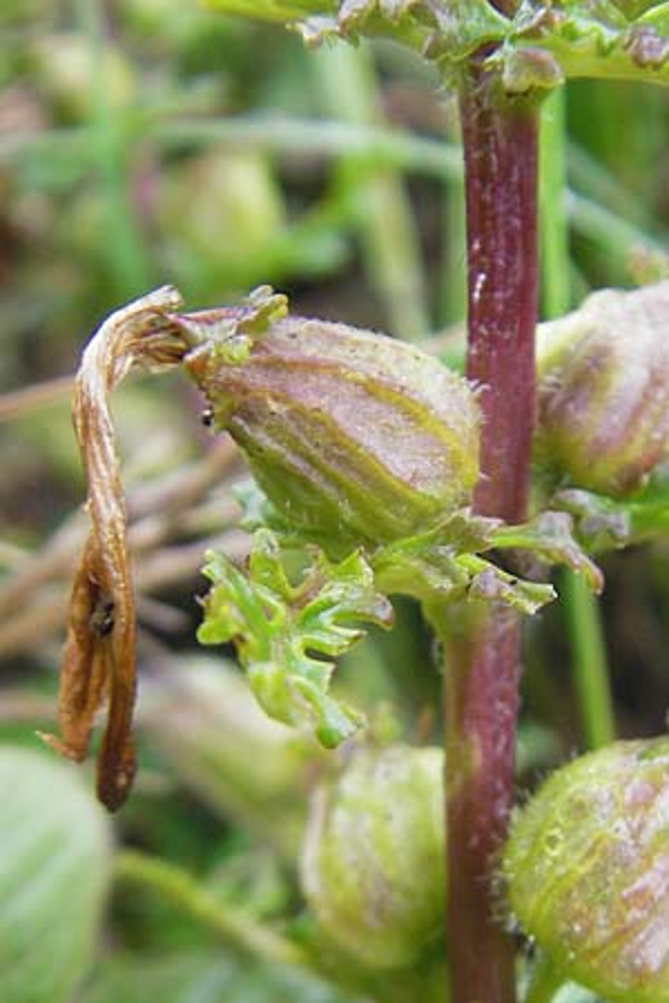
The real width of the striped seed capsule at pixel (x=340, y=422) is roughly 0.3 inches.
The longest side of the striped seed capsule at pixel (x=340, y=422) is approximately 0.5 inches.
